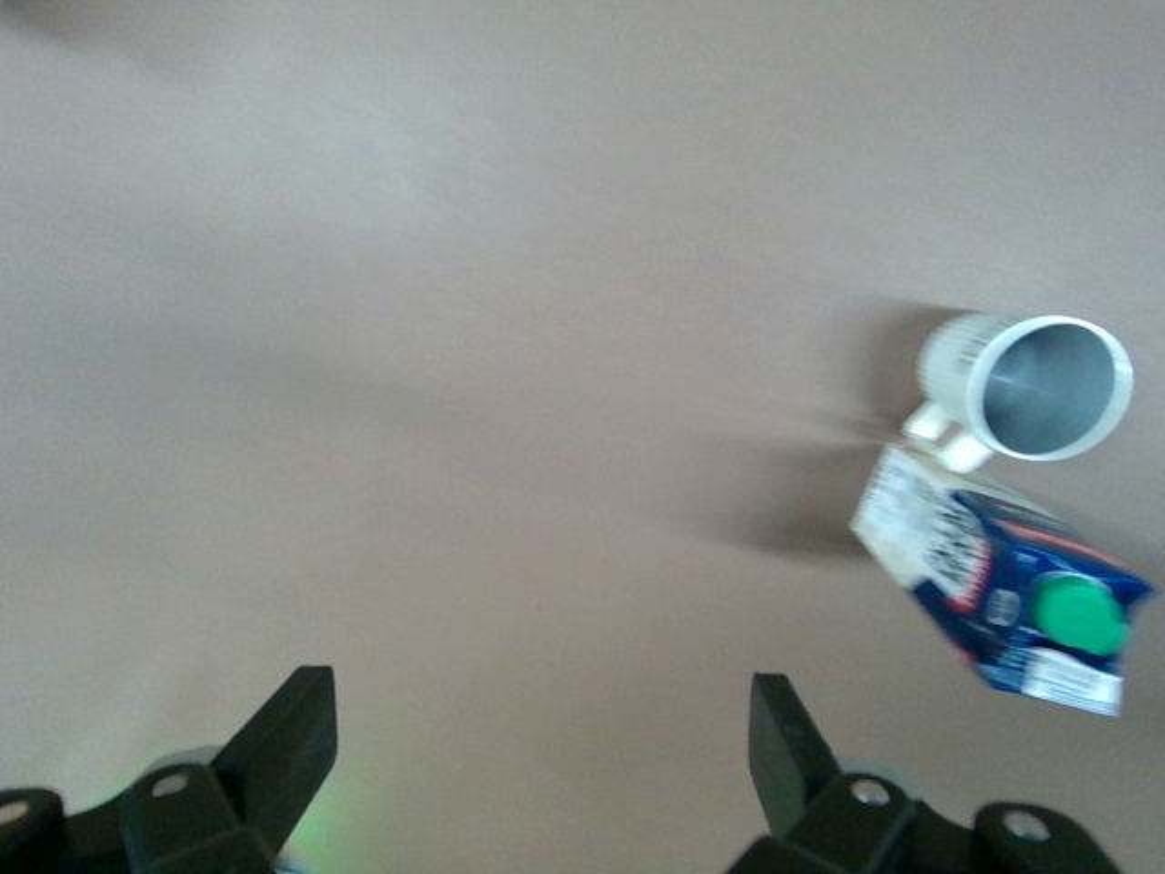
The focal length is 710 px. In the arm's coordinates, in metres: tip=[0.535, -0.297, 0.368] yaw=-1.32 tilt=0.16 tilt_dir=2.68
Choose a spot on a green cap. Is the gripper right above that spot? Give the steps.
Green cap: pixel (1078, 610)
Where the gripper would land: (627, 423)
Offset right in the image ≈ 0.219 m
Offset up in the image ≈ -0.051 m
Image right, in the arm's axes = (cos(yaw), sin(yaw)) = (cos(-1.32), sin(-1.32)) = (0.248, -0.969)
Image up, in the arm's axes = (-sin(yaw), cos(yaw)) = (0.969, 0.248)
Move = offset right × image right + offset up × image up = 0.219 × (0.248, -0.969) + (-0.051) × (0.969, 0.248) = (0.005, -0.225) m
Target = tip + move = (0.535, -0.297) + (0.005, -0.225) = (0.540, -0.522) m
Length of the move = √(0.005² + (-0.225)²) = 0.225 m
Lined up (within 0.02 m)? 0.225 ≥ 0.02, so no
